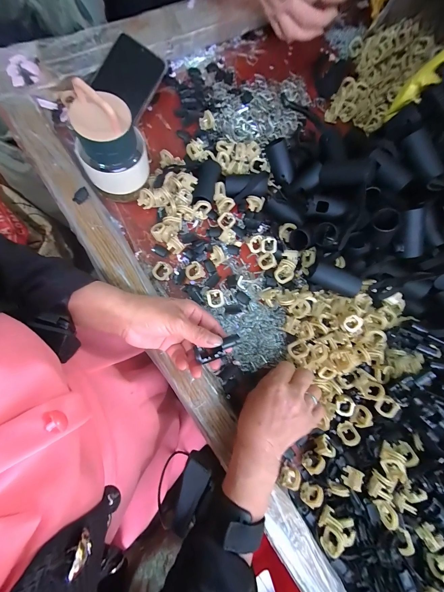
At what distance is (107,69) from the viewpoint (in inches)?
14.37

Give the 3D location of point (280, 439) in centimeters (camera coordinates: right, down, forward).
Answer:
(6.1, 15.0, 26.1)

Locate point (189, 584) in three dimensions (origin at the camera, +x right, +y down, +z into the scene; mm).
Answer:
(-28, 246, 213)

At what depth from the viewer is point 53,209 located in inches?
30.08

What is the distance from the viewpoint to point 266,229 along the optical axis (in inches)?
15.01

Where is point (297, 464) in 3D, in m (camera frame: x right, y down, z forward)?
(0.096, 0.214, 0.319)

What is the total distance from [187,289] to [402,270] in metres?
0.289

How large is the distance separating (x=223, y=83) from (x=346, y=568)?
2.292ft

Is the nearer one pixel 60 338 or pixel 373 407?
pixel 60 338

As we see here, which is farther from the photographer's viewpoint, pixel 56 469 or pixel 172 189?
pixel 172 189

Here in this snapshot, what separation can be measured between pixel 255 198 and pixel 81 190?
238 mm

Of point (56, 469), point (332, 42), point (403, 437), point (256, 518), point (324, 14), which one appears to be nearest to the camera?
point (56, 469)

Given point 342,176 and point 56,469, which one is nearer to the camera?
point 56,469

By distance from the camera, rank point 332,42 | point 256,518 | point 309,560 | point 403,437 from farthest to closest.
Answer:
point 332,42 → point 403,437 → point 309,560 → point 256,518

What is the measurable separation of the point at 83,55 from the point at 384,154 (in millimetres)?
446

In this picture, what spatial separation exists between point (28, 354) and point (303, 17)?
55.1 centimetres

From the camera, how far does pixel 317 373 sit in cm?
32.4

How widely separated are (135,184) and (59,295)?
171mm

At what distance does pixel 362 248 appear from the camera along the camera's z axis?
1.050 ft

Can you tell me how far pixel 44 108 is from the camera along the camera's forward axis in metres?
0.358

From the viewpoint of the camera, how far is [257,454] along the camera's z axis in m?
0.250

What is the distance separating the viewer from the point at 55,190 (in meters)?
0.335

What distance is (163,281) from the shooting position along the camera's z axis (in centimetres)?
34.4
